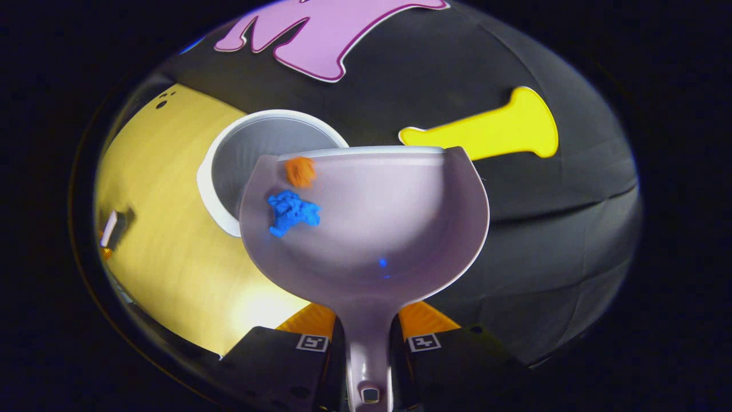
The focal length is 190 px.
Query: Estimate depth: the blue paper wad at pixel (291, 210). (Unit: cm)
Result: Roughly 15cm.
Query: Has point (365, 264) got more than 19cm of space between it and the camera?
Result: No.
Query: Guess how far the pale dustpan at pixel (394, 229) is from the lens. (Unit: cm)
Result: Roughly 16cm.
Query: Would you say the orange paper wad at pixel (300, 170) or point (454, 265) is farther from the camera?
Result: The orange paper wad at pixel (300, 170).
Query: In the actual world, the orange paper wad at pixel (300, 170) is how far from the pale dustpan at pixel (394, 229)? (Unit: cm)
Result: Roughly 11cm.
